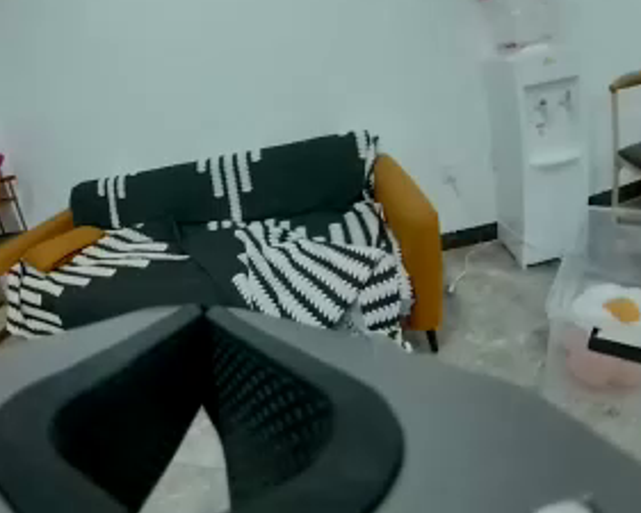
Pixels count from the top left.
Question: For the blanket at pixel 245,238 and pixel 459,106, whose distance to the camera is larger?
Answer: pixel 459,106

Question: When you look at this photo, can you tell me which of the two, pixel 468,156 or pixel 199,272, is positioned farther away from the camera that took it?
Answer: pixel 468,156

Question: Can you measure pixel 199,272 to the blanket at pixel 245,238 (millimeters)?
Answer: about 204 millimeters

Question: Of pixel 92,33 and pixel 35,126, which has the smaller depth?
Answer: pixel 92,33

Question: What distance separates pixel 128,297 from the camera (millimeters)?
Answer: about 1096 millimeters

